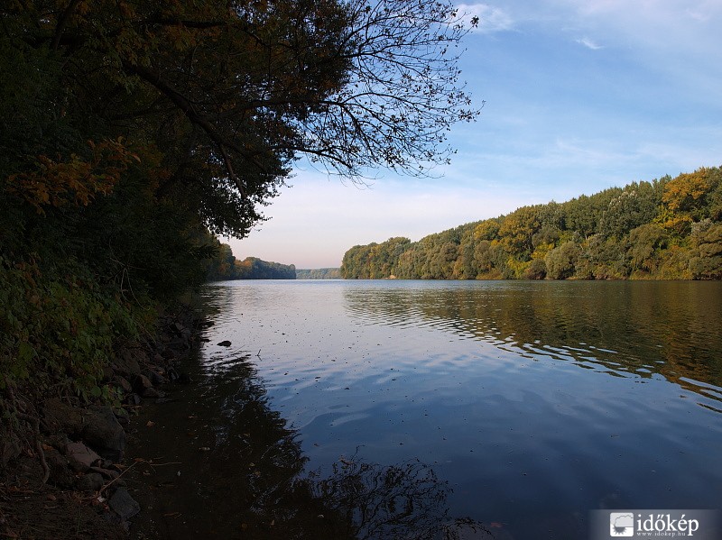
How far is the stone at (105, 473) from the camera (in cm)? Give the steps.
Edges: (90, 468), (119, 476)
Actual size ≈ 35.5 cm
Size in the image = √((119 − 90)² + (476 − 468)²) = 30 px
Focal length ≈ 440 px
Depth = focal length × actual size ÷ size in the image = 440 × 35.5 ÷ 30 = 520.7 cm
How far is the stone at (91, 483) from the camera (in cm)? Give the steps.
Edges: (75, 482), (104, 482)
Actual size ≈ 32.1 cm
Size in the image = 104 − 75 = 29 px
Depth = focal length × actual size ÷ size in the image = 440 × 32.1 ÷ 29 = 487.0 cm
